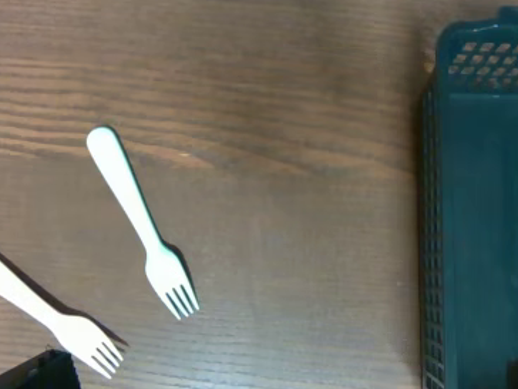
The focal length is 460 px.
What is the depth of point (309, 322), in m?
0.353
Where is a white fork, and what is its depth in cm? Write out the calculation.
Location: (164, 270)
Opposite edges: (94, 129), (186, 315)
Size in pixels = √((186 - 94)² + (315 - 129)²) = 208 px
Physical size ≈ 16.1 cm
Distance = focal length · physical size / size in pixels = 460 · 16.1 / 208 = 35.6 cm
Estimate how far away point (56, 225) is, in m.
0.352
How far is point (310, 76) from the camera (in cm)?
37.6
